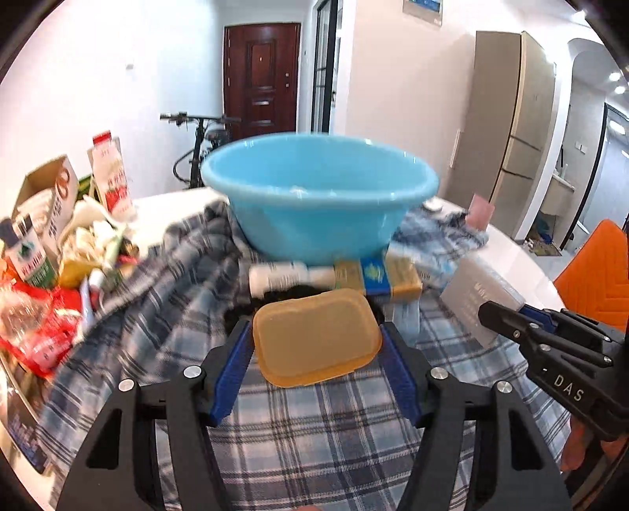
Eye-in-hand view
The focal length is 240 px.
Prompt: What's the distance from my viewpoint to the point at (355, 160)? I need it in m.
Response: 0.396 m.

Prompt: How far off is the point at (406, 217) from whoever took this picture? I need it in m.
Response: 0.391 m.

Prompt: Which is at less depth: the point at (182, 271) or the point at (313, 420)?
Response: The point at (313, 420).

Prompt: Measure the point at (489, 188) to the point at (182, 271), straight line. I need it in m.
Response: 1.796 m.

